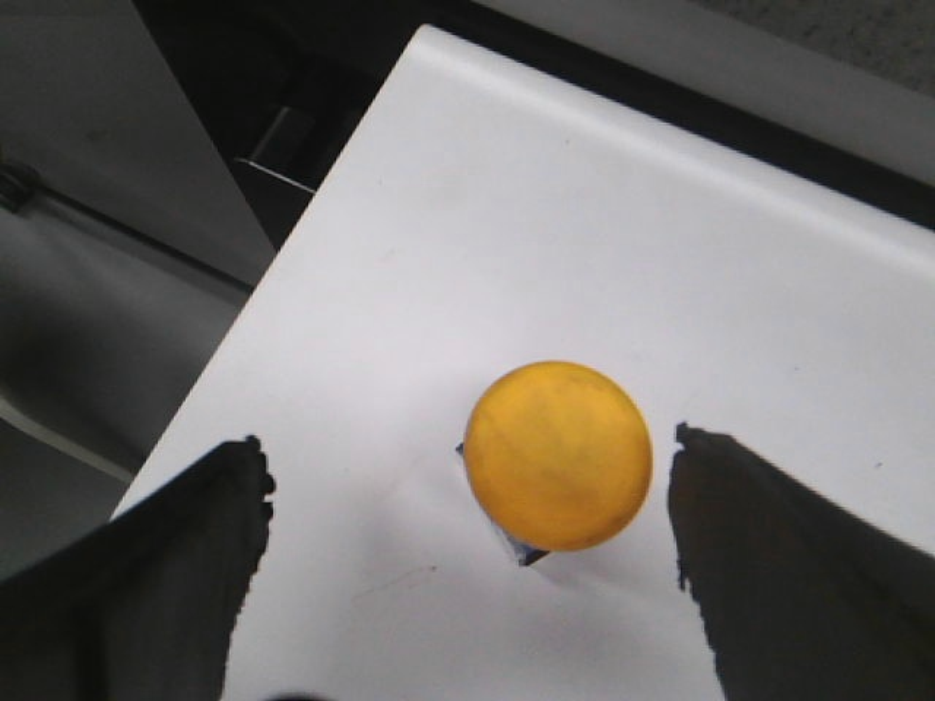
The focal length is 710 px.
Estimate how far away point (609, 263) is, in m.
0.238
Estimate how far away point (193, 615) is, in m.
0.088
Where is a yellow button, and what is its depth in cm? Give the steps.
Location: (557, 438)
Edge pixels: (535, 363), (581, 547)
Span in the image = √((581 - 535)² + (547 - 363)²) = 190 px
True span ≈ 3.8 cm
Depth = focal length × true span / span in the image = 710 × 3.8 / 190 = 14.2 cm
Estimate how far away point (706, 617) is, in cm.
10.3
